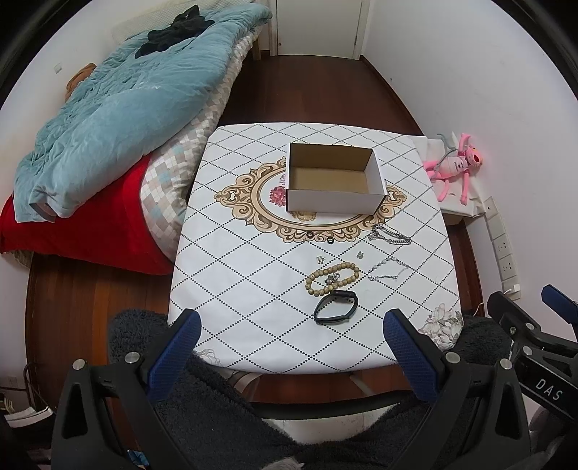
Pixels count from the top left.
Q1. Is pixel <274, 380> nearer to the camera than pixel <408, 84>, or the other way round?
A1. pixel <274, 380>

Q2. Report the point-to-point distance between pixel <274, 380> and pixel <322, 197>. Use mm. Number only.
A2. 646

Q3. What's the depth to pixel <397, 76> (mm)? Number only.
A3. 1135

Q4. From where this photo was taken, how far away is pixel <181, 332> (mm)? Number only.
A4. 84

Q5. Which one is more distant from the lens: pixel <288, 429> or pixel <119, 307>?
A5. pixel <119, 307>

